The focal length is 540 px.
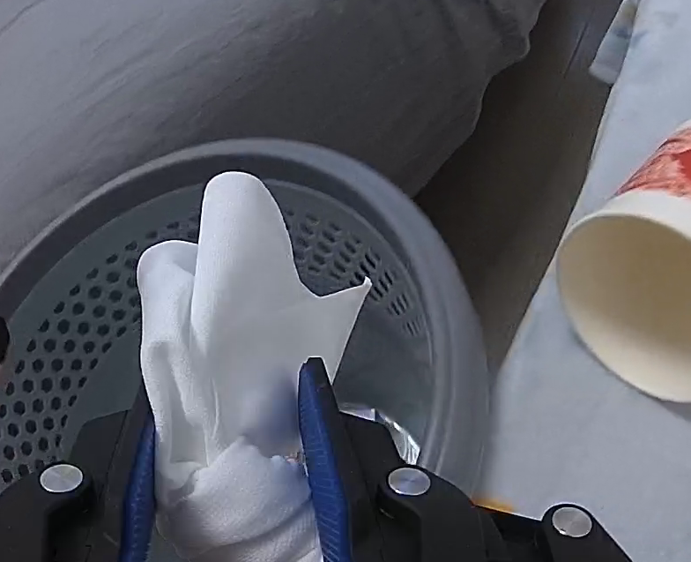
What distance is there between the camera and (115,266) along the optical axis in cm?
30.2

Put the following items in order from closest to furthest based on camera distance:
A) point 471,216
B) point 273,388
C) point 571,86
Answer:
point 273,388
point 471,216
point 571,86

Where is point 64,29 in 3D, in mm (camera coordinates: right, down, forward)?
(-252, -236, 415)

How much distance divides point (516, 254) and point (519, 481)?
585mm

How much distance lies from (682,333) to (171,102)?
12.57 inches

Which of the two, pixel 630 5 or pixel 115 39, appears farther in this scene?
pixel 630 5

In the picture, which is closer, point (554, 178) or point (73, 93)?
point (73, 93)

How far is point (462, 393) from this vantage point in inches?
6.35

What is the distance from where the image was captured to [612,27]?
457 mm

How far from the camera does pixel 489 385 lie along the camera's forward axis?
0.567 feet

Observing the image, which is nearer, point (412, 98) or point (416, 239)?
point (416, 239)

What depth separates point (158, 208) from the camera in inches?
11.33

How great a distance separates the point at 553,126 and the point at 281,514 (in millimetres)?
866

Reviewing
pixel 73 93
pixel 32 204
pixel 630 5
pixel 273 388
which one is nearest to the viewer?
pixel 273 388

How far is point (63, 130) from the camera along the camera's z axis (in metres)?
0.318

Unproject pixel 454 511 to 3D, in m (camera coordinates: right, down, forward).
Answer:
(0.017, 0.033, 0.073)

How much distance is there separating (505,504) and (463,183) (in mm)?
679

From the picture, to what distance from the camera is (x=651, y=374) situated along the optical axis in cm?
16.4

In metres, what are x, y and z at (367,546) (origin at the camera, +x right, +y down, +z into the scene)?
(0.005, 0.037, 0.070)

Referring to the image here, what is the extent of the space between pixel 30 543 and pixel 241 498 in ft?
0.140

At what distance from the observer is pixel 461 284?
0.185 meters

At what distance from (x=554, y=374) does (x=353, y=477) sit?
0.123 metres

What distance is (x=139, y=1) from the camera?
39.7cm
